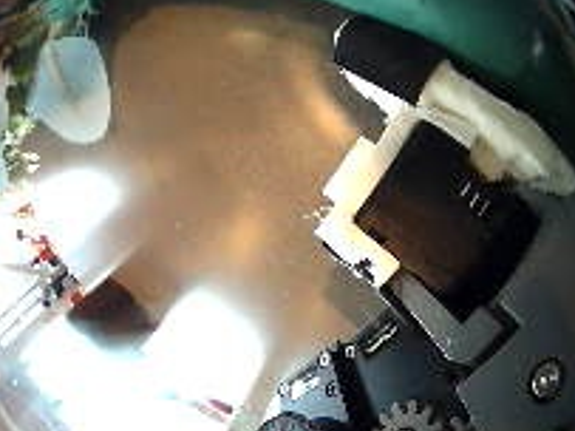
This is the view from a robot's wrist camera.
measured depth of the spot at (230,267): 0.123 m
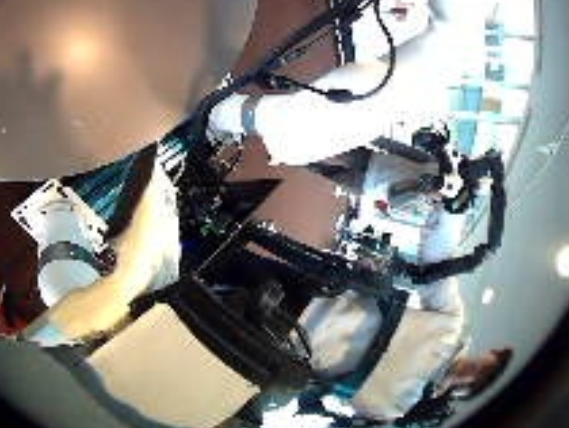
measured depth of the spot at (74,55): 0.125 m
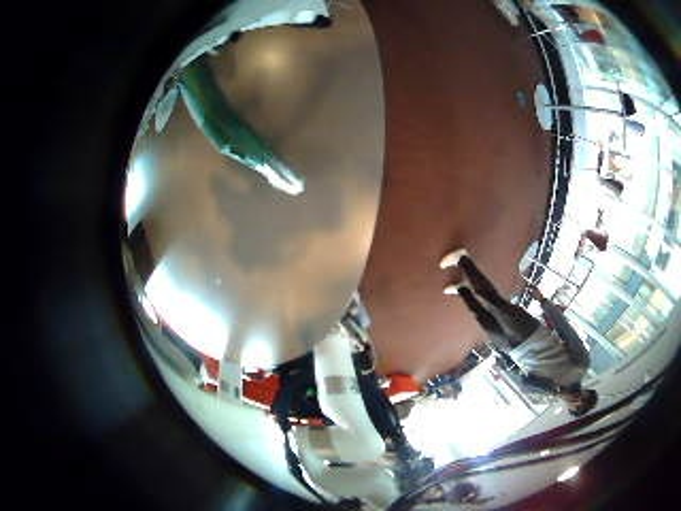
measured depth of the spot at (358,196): 0.176 m
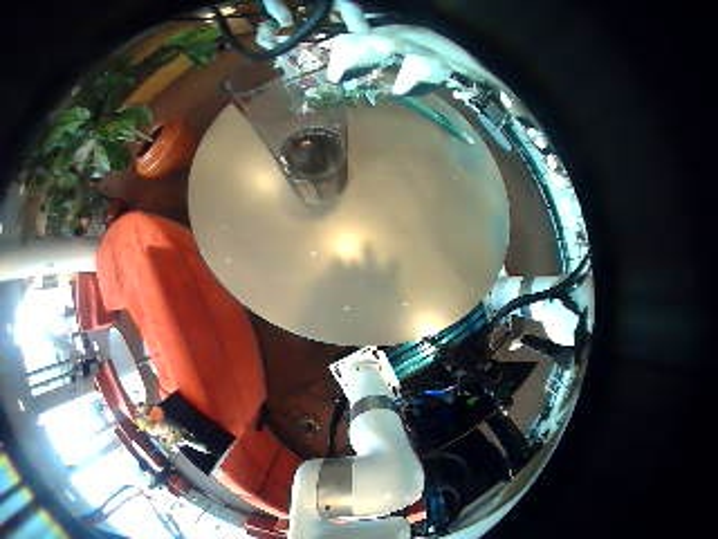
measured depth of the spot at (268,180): 0.324 m
